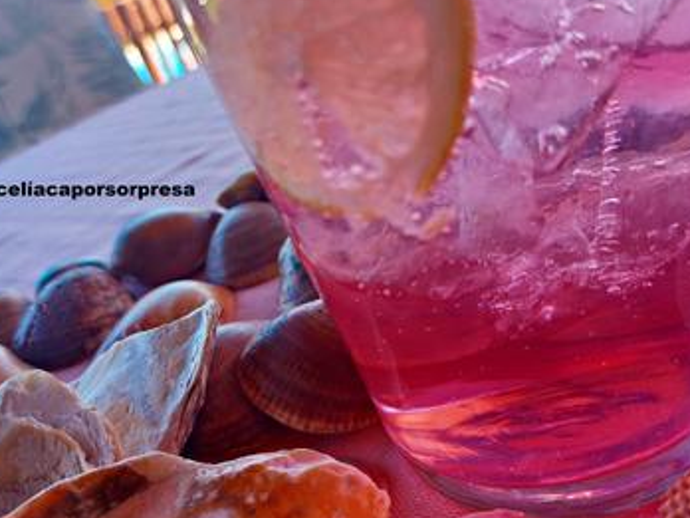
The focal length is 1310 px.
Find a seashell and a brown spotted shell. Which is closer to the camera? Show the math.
Seashell: at (213, 495), depth ≈ 19.6 cm
Brown spotted shell: at (306, 374), depth ≈ 23.8 cm
Compare the depths: 19.6 < 23.8
Closer to the camera: seashell
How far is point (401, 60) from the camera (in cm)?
18.0
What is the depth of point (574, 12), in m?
0.185
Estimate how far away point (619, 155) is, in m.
0.193
